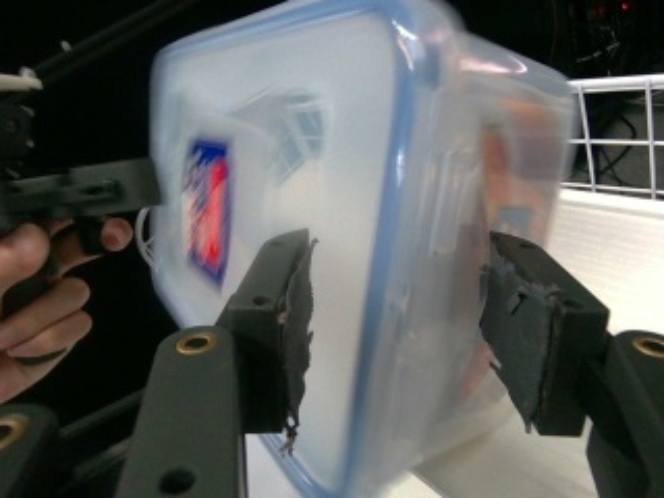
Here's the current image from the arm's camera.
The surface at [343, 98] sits 3.8 in from the camera.
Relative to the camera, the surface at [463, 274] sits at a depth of 4.1 in.
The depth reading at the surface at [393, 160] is 3.4 in.
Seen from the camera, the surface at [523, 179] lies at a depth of 4.9 in.
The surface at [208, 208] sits 7.9 in from the camera.
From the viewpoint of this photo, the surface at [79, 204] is 8.7 in away.
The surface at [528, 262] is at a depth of 3.4 in.
